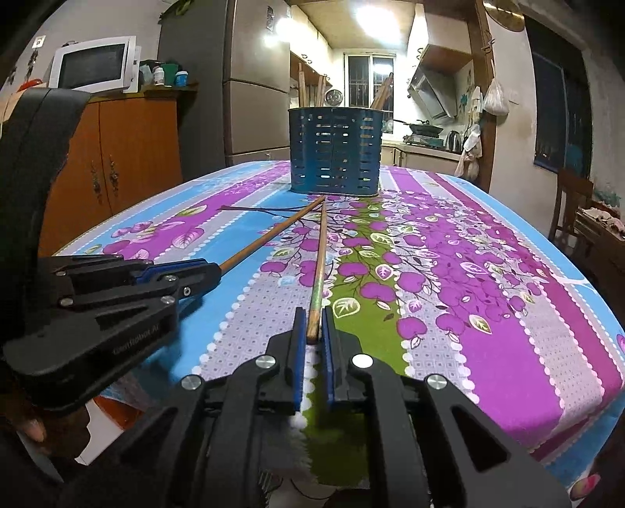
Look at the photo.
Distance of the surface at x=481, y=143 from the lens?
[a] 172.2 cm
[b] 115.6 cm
[b] 115.6 cm
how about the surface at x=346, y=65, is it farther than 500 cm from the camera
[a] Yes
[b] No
[b] No
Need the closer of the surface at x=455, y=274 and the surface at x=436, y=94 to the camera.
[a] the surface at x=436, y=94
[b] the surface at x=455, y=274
[b] the surface at x=455, y=274
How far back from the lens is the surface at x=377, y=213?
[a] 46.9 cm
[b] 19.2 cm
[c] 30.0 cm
[c] 30.0 cm
